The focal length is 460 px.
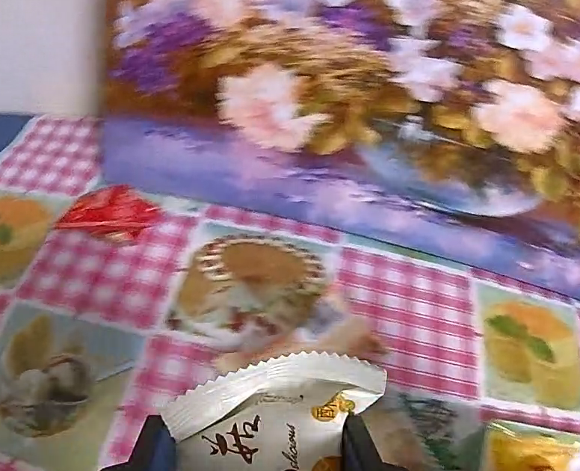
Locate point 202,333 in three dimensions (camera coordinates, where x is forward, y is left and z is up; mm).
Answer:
(315, 62, -69)

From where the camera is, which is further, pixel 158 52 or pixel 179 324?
pixel 158 52

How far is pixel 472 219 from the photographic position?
378 mm

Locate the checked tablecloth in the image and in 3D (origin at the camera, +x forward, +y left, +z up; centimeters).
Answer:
[408, 291], at (36.9, -9.8, -4.4)

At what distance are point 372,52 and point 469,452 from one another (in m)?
0.30

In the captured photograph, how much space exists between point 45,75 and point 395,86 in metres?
0.40

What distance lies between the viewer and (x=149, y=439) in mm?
95

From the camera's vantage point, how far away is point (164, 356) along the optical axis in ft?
0.98

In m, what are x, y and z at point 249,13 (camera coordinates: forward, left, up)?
(0.328, 0.028, 0.174)

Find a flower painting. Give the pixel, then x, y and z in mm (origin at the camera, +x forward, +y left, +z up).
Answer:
(408, 22), at (313, -91, 163)

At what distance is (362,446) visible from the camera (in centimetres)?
9.7

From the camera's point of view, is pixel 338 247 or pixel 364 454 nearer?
pixel 364 454

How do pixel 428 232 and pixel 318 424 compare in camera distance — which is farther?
pixel 428 232

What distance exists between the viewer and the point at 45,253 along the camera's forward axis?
350 mm

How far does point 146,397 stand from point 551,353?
33.1 cm

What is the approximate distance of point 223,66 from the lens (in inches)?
13.83

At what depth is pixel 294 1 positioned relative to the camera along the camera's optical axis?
319mm

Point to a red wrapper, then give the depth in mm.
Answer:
(107,215), 322 mm

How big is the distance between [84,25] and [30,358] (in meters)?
0.36

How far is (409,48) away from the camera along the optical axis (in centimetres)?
32.3
